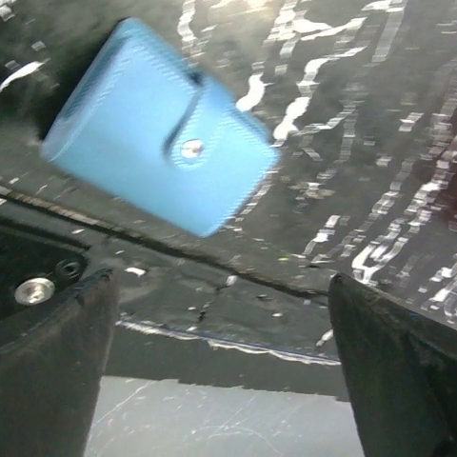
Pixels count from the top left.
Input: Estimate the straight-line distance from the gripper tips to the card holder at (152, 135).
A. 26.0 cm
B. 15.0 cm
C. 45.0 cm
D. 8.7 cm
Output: D.
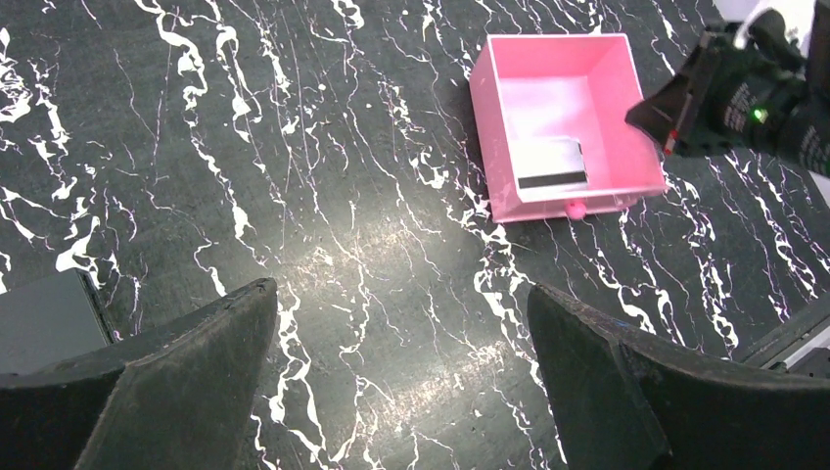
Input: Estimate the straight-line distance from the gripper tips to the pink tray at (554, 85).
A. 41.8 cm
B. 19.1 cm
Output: A.
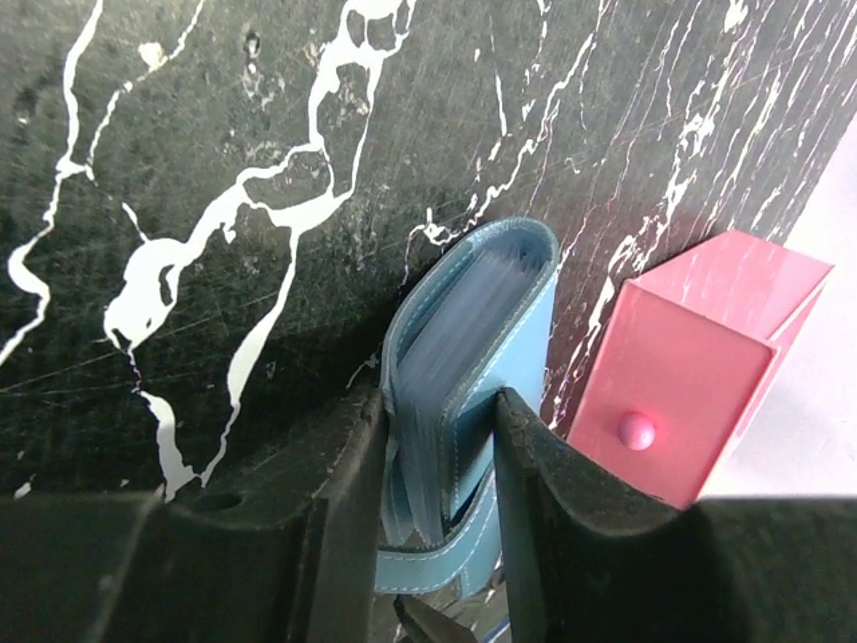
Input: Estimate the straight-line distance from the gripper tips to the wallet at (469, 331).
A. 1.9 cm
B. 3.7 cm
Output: A.
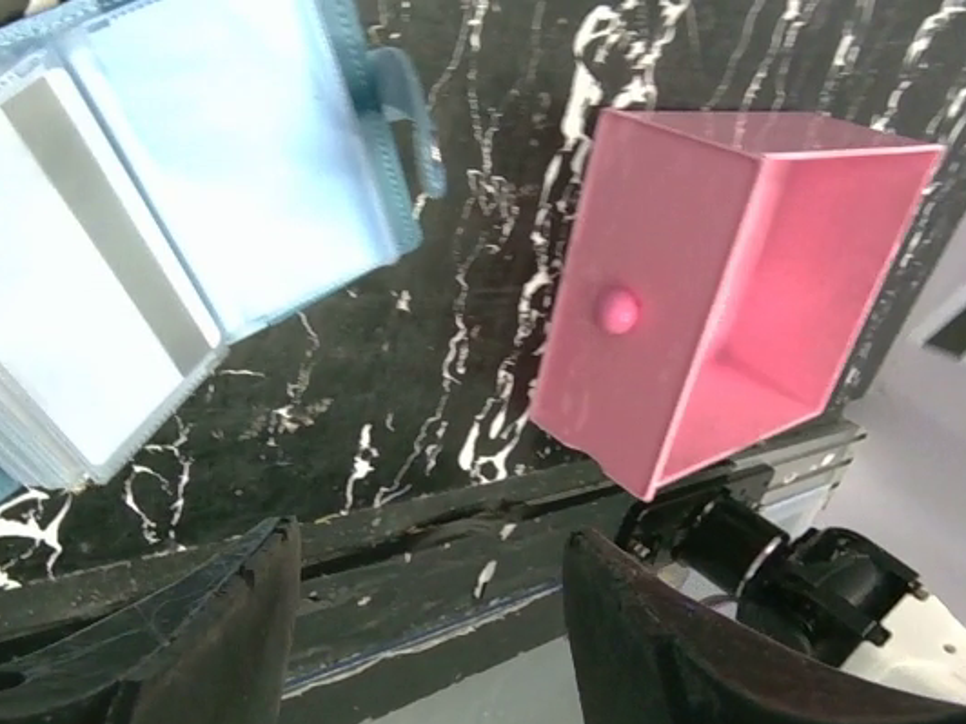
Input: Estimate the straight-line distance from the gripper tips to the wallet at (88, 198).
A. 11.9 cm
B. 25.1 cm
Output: A.
